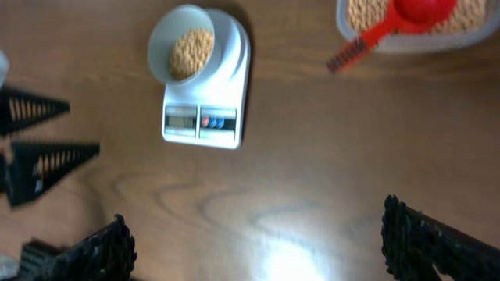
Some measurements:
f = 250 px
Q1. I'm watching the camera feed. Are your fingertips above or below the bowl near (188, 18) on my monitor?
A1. Below

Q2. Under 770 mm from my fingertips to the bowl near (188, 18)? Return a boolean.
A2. True

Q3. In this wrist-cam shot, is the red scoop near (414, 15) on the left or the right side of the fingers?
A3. right

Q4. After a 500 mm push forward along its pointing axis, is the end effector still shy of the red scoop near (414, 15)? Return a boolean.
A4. False

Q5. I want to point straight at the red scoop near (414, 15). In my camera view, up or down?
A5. up

